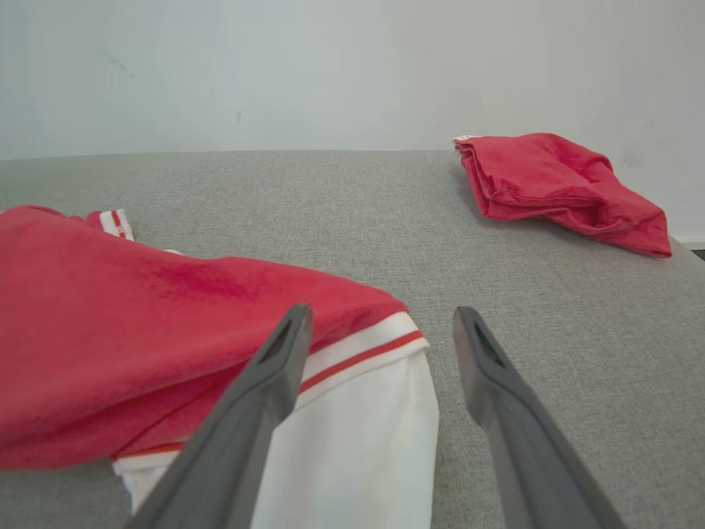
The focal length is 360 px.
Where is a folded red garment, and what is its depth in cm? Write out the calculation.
Location: (557, 183)
Edge pixels: (461, 162), (662, 209)
Size in pixels = √((662 − 461)² + (209 − 162)²) = 206 px
Physical size ≈ 15.8 cm
Distance = focal length × physical size ÷ size in pixels = 360 × 15.8 ÷ 206 = 27.6 cm
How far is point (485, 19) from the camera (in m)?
0.527
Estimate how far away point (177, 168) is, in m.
0.342
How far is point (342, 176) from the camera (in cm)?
34.6
